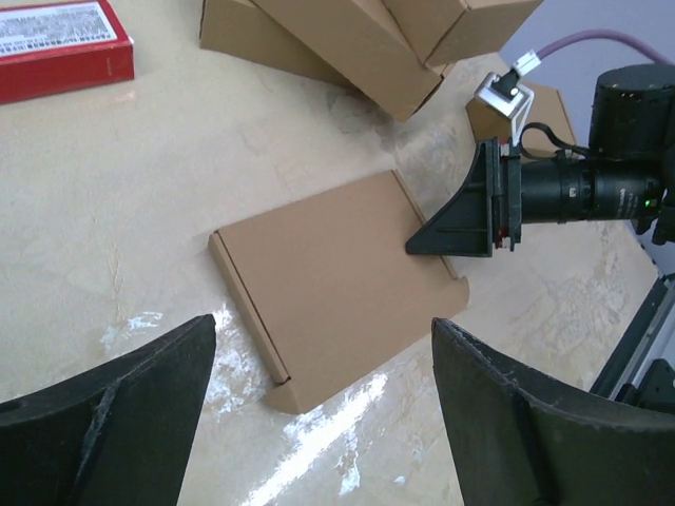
Query: how far to the red package @ (58, 43) from the fingertips
I need it in inches.
Result: 13.0in
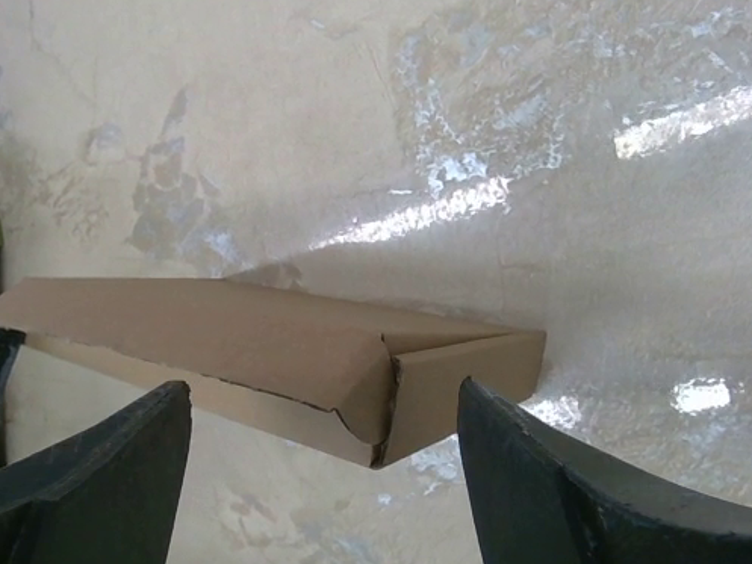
Query: how far to the box @ (254, 343) from the fingertips
I need it in inches.
Result: 1.3in
